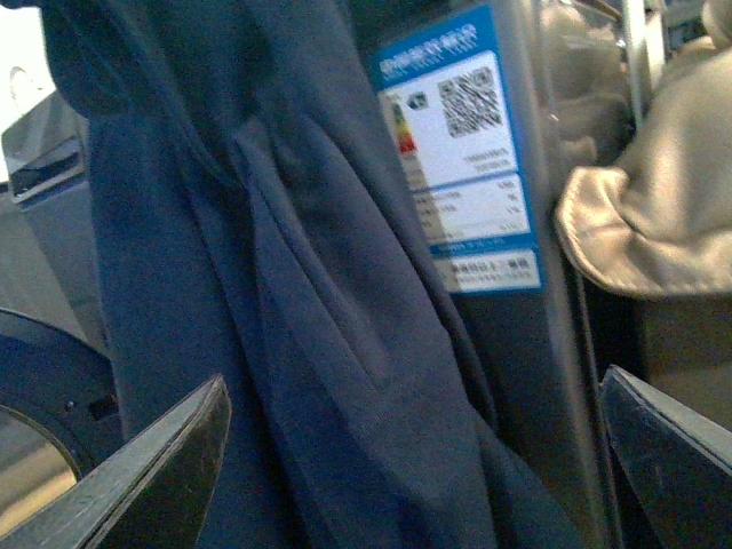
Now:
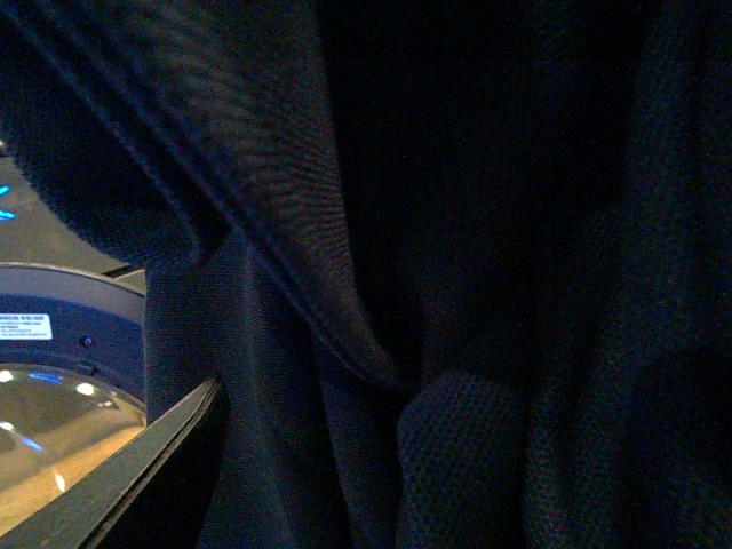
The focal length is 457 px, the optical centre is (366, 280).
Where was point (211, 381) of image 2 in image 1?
on the gripper
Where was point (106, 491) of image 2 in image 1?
on the gripper
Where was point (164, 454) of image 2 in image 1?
on the gripper
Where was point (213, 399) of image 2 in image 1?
on the gripper
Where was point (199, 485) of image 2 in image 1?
on the gripper
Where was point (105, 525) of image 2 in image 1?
on the gripper
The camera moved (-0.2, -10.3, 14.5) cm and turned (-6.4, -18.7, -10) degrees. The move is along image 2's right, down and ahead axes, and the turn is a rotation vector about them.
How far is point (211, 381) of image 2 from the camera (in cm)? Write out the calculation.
Match in image 1: it moves with the camera, so can't triangulate
Estimated depth ≈ 9.9 cm
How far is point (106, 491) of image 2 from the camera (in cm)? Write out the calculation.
Match in image 1: it moves with the camera, so can't triangulate
Estimated depth ≈ 6.7 cm
